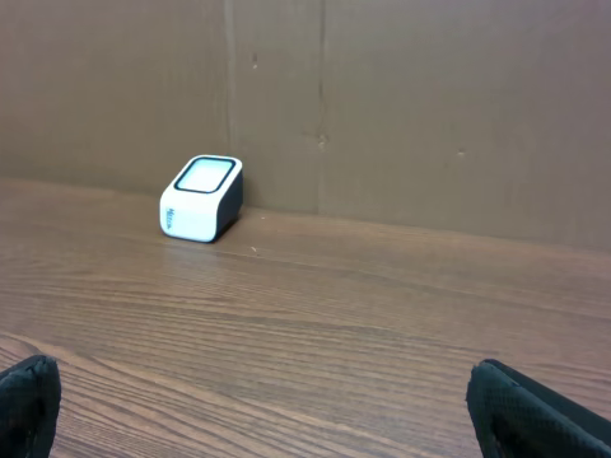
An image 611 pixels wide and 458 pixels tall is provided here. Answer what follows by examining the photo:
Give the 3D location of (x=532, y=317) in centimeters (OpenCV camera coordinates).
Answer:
(22.8, 8.9, 43.3)

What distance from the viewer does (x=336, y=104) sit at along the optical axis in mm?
589

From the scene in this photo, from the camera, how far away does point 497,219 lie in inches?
23.42

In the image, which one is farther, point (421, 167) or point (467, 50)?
point (421, 167)

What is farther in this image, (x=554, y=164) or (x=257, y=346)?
(x=554, y=164)

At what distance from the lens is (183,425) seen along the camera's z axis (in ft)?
0.979

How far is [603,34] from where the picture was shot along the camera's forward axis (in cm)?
48.1

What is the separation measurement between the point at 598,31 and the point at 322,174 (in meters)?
0.364

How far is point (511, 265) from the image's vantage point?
1.740 feet

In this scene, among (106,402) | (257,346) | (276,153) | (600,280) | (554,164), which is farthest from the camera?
(276,153)

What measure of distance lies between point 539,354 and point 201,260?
37.3cm

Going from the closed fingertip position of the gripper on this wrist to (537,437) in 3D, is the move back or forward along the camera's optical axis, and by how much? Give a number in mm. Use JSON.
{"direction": "back", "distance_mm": 17}

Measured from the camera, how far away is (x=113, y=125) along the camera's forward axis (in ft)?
2.350

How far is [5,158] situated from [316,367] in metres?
0.878

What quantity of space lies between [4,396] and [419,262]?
0.501m

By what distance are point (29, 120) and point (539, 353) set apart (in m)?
0.924

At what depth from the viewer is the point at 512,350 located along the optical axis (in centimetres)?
38.6

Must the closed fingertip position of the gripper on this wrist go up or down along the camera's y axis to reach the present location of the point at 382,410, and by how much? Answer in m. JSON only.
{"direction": "down", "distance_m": 0.104}

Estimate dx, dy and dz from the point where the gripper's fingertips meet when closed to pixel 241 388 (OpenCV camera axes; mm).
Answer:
(-45, 95, 238)

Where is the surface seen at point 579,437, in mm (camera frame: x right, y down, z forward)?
(43, 33, 68)

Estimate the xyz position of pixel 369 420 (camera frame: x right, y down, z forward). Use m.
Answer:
(0.047, 0.142, 0.311)

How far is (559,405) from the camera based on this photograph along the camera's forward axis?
75 millimetres

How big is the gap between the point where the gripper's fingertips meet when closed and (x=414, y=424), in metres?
0.256

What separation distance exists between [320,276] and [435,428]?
21.8 cm

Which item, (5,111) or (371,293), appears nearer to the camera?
(371,293)

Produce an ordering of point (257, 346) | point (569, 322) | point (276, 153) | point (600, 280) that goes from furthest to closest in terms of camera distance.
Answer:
point (276, 153), point (600, 280), point (569, 322), point (257, 346)

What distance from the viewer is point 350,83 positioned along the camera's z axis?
57.1 cm
